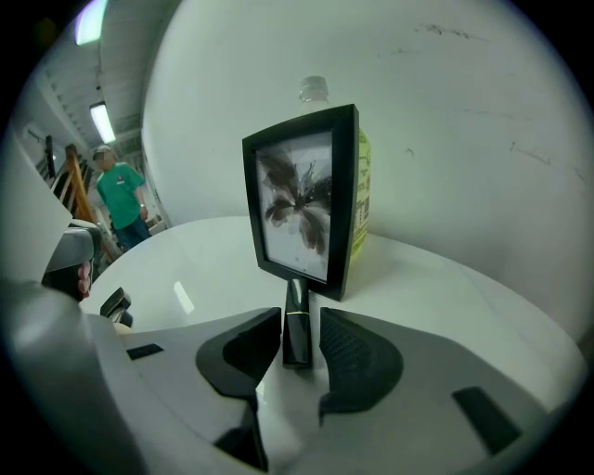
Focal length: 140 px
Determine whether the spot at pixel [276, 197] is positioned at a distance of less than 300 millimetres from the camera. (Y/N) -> Y
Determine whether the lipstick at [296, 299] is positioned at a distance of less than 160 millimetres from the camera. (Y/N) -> Y
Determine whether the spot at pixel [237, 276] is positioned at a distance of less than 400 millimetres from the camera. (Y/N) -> Y
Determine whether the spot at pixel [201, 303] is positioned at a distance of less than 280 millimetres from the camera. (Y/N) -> Y
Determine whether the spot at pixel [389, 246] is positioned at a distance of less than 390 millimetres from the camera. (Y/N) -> Y
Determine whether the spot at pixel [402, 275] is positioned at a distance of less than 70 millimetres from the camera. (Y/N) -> N
